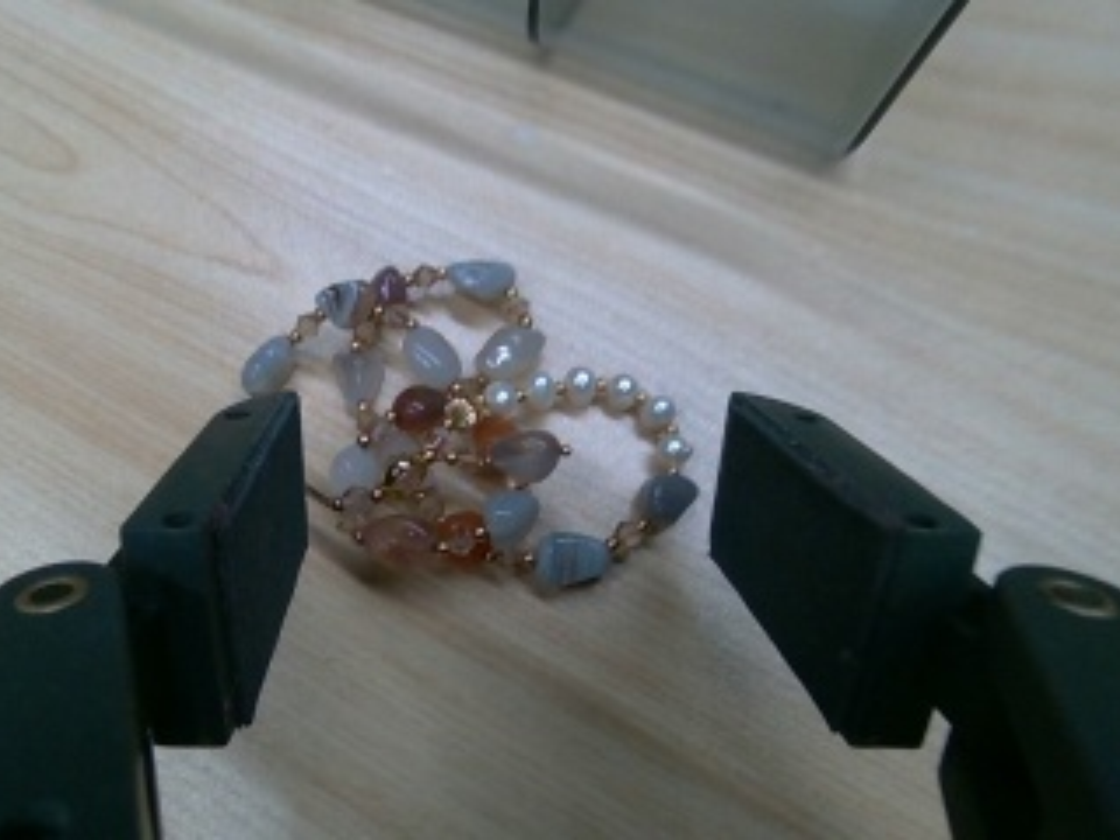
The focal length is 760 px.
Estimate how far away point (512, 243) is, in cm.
13.6
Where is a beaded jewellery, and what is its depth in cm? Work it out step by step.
Position in the image: (449, 425)
Endpoints: (316, 306), (616, 558)
Size in pixels = sqrt((616 - 316)**2 + (558 - 306)**2) = 392 px
Physical size ~ 6.4 cm
Depth = focal length * physical size / size in pixels = 760 * 6.4 / 392 = 12.4 cm
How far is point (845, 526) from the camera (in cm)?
7.4
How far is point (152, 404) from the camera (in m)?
0.128
